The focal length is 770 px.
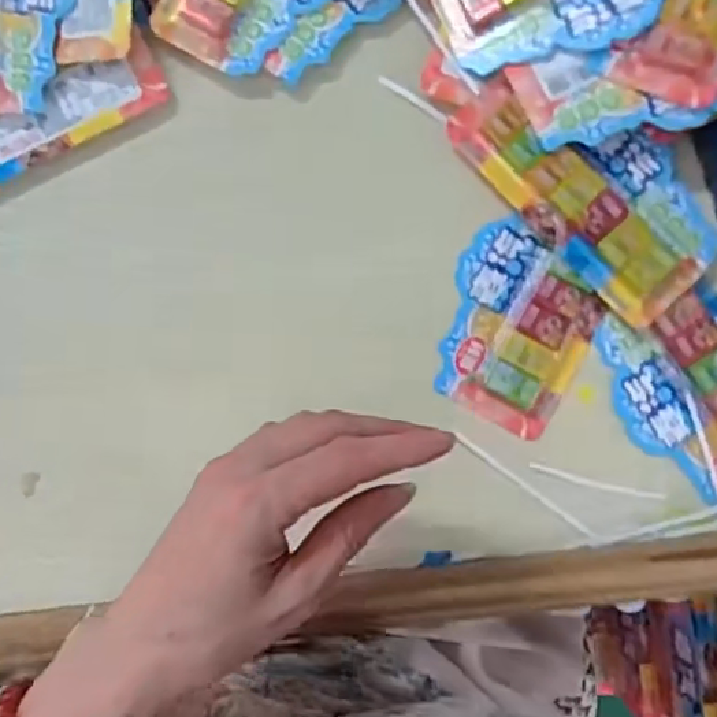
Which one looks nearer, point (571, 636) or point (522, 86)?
point (522, 86)

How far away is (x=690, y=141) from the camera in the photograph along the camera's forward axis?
0.419m

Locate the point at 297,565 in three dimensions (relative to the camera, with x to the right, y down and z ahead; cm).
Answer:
(-2.3, 7.4, 28.0)

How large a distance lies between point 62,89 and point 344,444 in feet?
0.827

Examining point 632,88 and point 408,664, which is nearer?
point 632,88

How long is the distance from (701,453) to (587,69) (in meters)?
0.206

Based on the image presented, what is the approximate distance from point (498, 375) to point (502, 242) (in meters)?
0.071

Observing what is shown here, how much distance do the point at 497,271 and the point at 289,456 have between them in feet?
0.624

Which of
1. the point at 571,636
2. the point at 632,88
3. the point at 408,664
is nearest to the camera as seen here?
the point at 632,88

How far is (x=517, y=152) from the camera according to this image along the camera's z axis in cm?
40.0

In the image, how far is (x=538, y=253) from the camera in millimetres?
418

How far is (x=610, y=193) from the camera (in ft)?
1.325

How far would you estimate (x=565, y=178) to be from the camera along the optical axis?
399mm

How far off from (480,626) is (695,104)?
0.294 meters

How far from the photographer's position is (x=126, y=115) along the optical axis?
0.393 meters

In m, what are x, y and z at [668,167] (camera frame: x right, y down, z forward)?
(0.158, -0.099, 0.409)

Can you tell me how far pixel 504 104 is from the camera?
1.311ft

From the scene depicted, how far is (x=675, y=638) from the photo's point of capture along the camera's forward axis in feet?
2.137

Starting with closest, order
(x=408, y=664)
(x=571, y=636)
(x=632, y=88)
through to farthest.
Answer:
1. (x=632, y=88)
2. (x=408, y=664)
3. (x=571, y=636)

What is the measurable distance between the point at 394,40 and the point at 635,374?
0.219m

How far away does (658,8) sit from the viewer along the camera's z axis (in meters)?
0.379

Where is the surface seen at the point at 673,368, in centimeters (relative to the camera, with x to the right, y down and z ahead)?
(16.4, 0.4, 42.2)
